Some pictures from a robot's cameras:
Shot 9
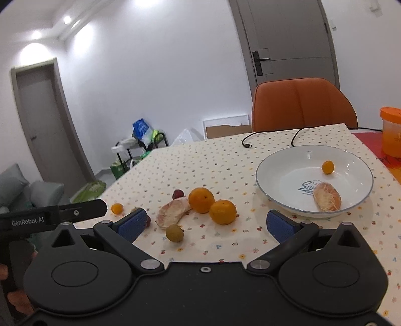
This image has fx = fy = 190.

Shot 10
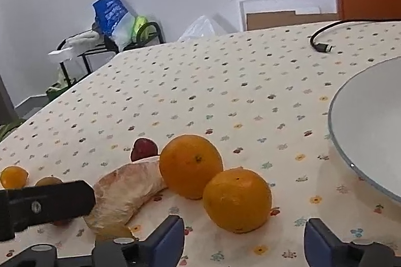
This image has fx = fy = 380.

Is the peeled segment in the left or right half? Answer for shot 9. right
